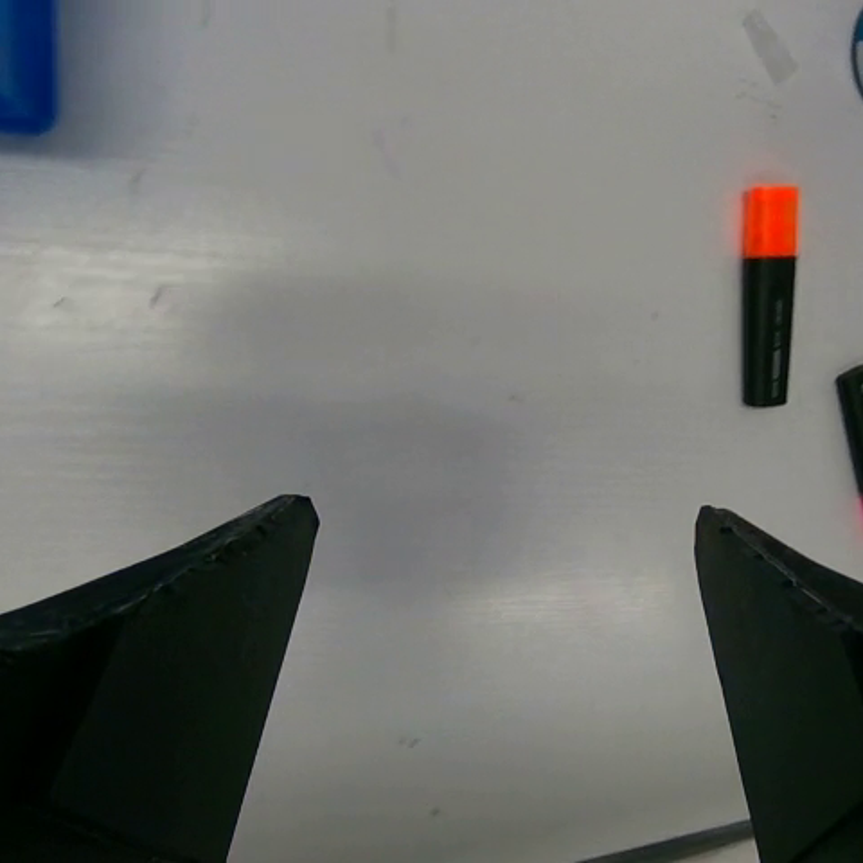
**Question:** In the direction the fingers point, how far is the short black orange-capped marker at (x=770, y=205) ahead of the jaws (m)? Answer in JSON.
**Answer:** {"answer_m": 0.208}

**Question:** Where does the bright blue divided plastic tray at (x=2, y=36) sit laterally compared with the fingertips (m)? Answer in JSON. Positive means right.
**Answer:** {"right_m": -0.141}

**Question:** What lateral offset separates the short black orange-capped marker from the gripper's fingertips (m)? Answer in JSON. Positive means right.
**Answer:** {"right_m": 0.116}

